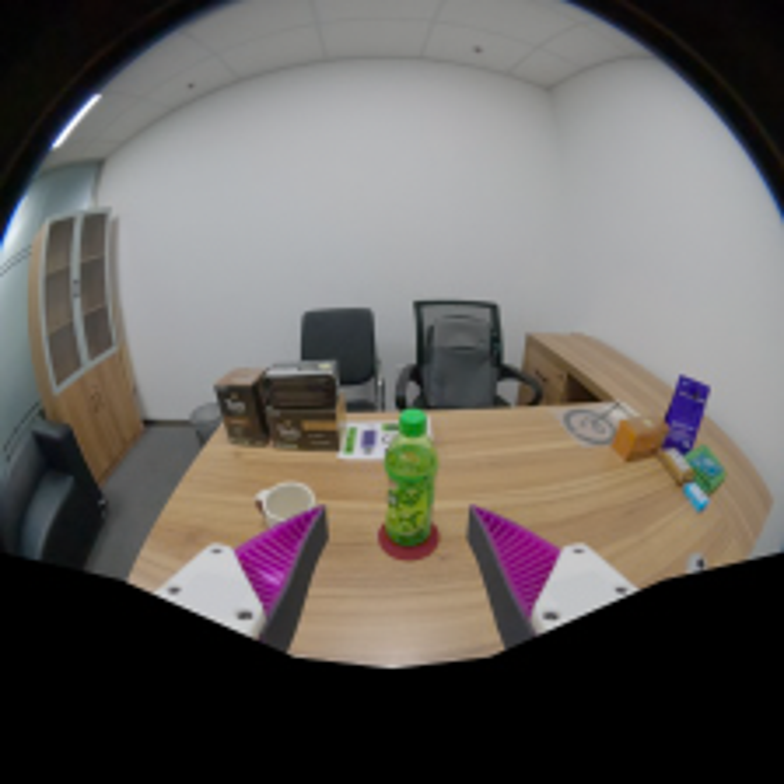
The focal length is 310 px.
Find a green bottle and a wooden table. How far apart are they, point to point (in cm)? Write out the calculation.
Green bottle: at (411, 484), depth ≈ 33.5 cm
Wooden table: at (211, 509), depth ≈ 43.3 cm
Offset across the image ≈ 35.2 cm
Depth offset = 43.3 - 33.5 = 9.8 cm
Distance = sqrt(offset across the image^2 + depth offset^2) = sqrt(35.2^2 + 9.8^2) = 36.5 cm
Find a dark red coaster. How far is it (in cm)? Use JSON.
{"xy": [411, 554], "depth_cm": 37.8}
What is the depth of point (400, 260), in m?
1.59
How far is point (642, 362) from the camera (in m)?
1.04
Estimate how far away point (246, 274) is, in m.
1.57
